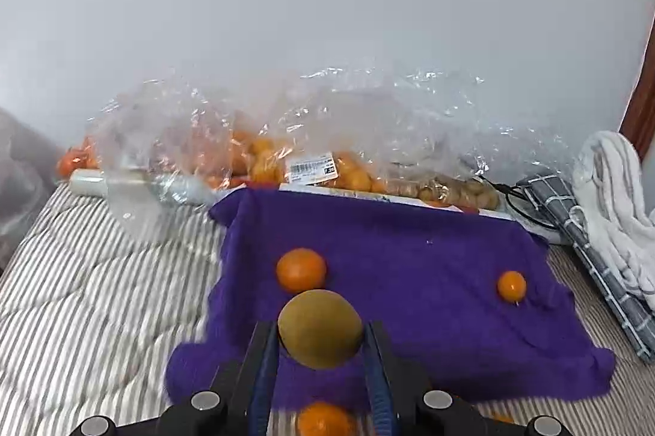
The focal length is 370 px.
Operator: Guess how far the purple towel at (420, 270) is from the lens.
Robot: about 14.4 in
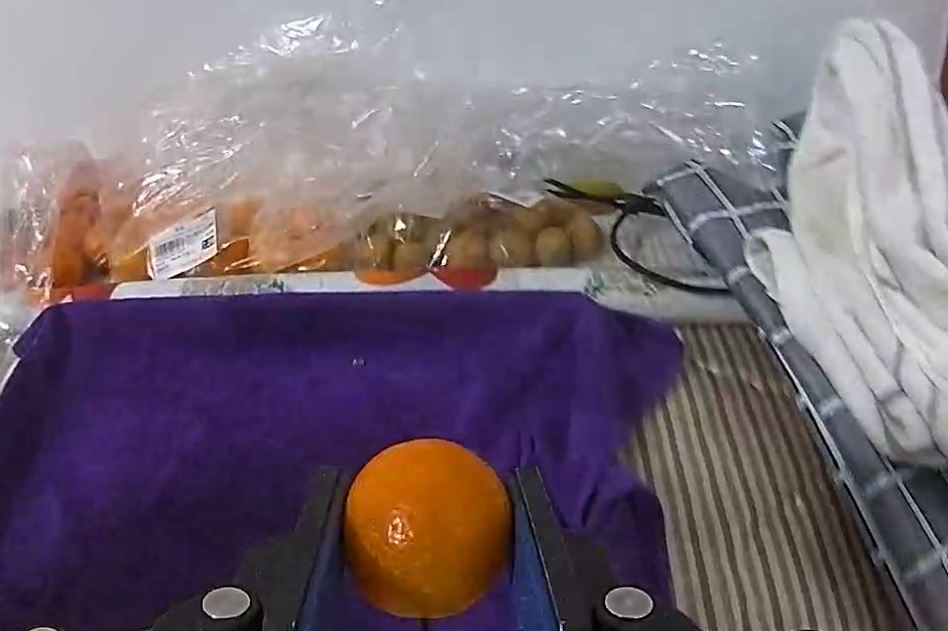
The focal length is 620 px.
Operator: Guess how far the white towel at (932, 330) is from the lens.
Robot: about 8.2 in
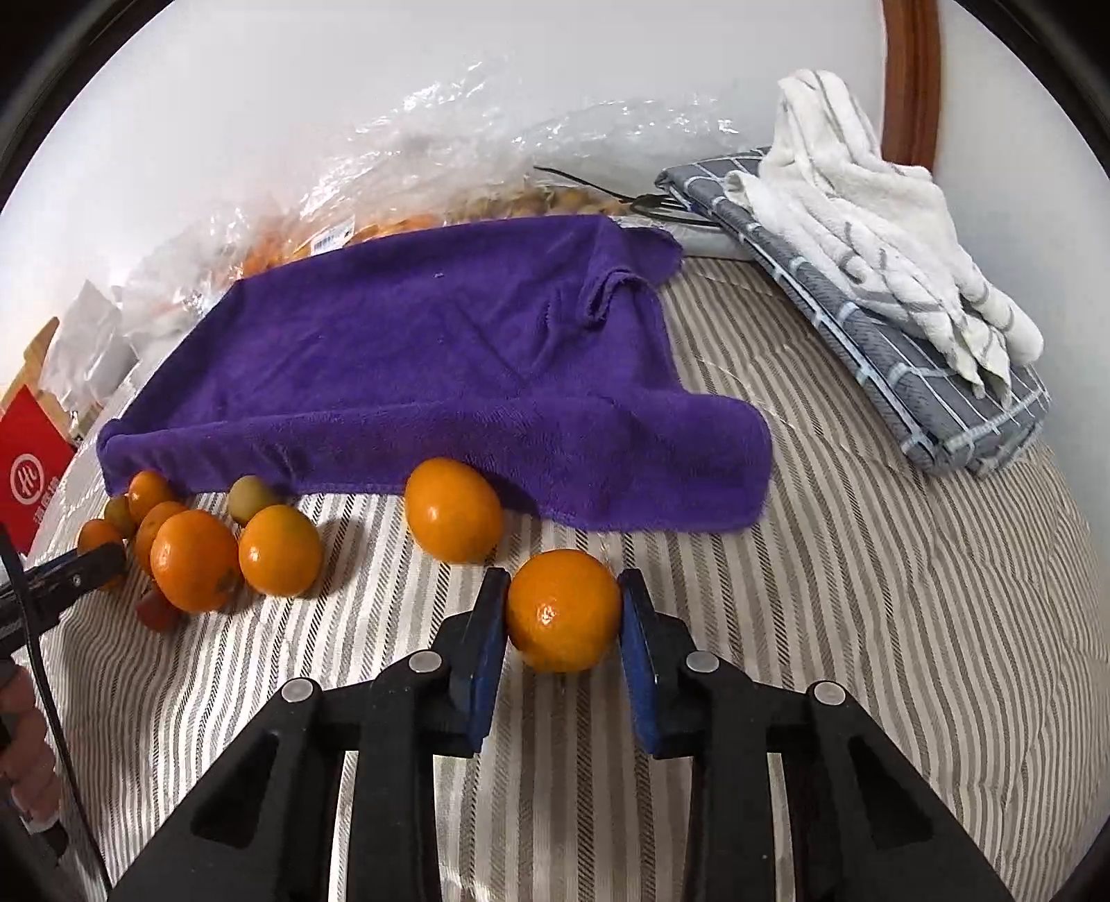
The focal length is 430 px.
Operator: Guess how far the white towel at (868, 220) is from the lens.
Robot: about 6.5 in
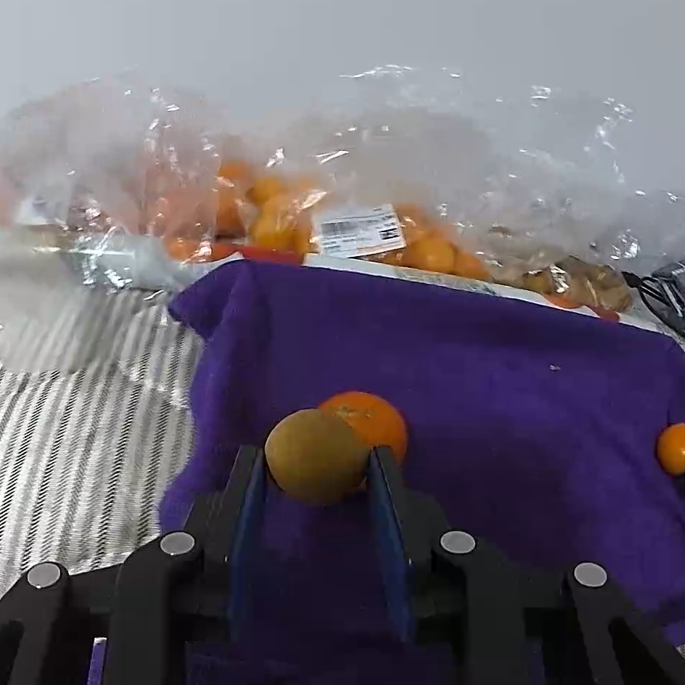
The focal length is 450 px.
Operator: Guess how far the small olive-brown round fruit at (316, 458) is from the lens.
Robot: about 4.4 in
